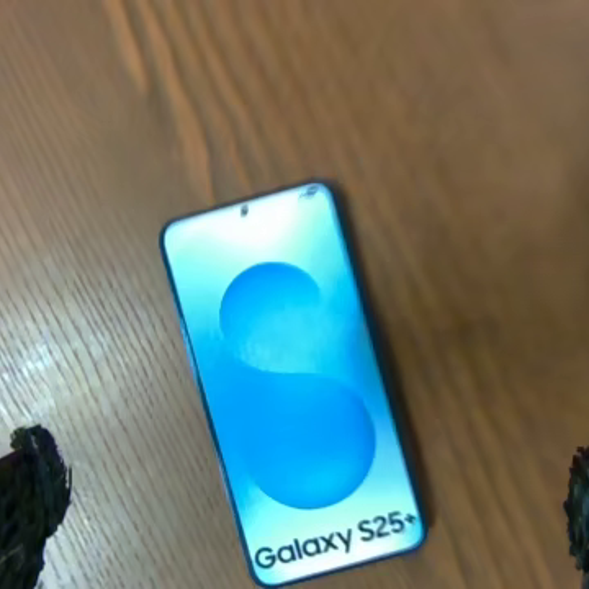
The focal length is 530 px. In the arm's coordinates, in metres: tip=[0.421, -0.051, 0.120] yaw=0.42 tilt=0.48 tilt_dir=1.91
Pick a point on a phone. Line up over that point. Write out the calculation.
Phone: at (290, 378)
Where the gripper would land: (299, 383)
Offset right in the picture ≈ -0.005 m
Offset up in the picture ≈ 0.002 m
Picture right, in the arm's axes = (cos(yaw), sin(yaw)) = (cos(0.42), sin(0.42)) = (0.913, 0.408)
Picture up, in the arm's axes = (-sin(yaw), cos(yaw)) = (-0.408, 0.913)
Move = offset right * picture right + offset up * picture up = -0.005 * (0.913, 0.408) + 0.002 * (-0.408, 0.913) = (-0.005, 0.000) m
Goal = tip + move = (0.421, -0.051) + (-0.005, 0.000) = (0.416, -0.051) m
Distance to move = sqrt((-0.005)^2 + 0.000^2) = 0.005 m
Lined up already (within 0.02 m)? 0.005 < 0.02, so yes
